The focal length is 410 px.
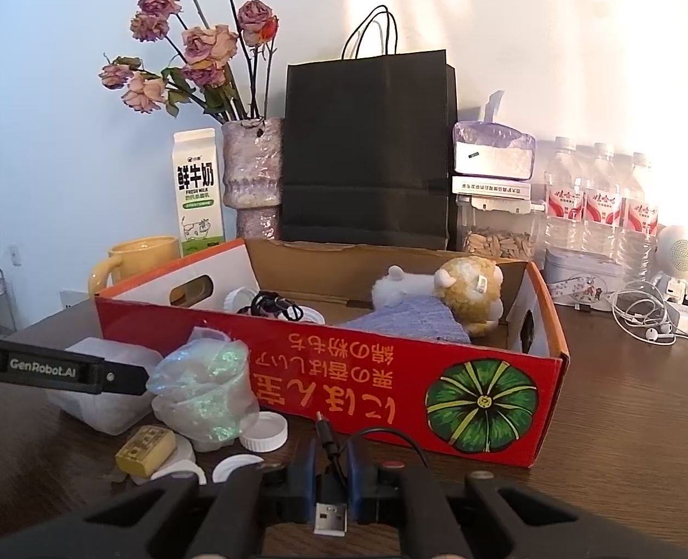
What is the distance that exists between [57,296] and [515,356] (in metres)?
1.460

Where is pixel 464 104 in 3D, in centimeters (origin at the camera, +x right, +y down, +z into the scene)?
(18.9, -28.4, 58.9)

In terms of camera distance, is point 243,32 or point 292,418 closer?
point 292,418

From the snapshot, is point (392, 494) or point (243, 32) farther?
point (243, 32)

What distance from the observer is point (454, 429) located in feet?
0.666

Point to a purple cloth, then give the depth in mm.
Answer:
(412,319), 286 mm

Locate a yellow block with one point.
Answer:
(145, 451)

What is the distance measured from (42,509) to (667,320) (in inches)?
24.93

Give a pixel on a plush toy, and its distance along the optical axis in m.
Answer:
[461, 289], 0.301 m

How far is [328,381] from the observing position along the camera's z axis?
222 millimetres

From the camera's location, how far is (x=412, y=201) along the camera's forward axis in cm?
55.2

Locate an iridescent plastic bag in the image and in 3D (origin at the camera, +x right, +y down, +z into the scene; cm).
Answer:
(203, 387), at (-7.4, 5.5, 19.9)

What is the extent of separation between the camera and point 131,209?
91.9 cm

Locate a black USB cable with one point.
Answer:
(329,514)

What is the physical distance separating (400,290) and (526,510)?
0.997ft

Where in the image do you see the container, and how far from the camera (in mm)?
(104, 415), 211 mm

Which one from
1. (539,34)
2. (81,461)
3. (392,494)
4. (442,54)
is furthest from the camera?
(539,34)

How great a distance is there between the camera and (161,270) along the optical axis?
0.352 meters

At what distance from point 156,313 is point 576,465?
28.4cm

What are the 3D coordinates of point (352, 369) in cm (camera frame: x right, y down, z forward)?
(0.4, 4.8, 21.4)

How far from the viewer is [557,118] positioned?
0.539m

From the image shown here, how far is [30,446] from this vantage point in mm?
202

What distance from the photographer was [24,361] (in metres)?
0.140
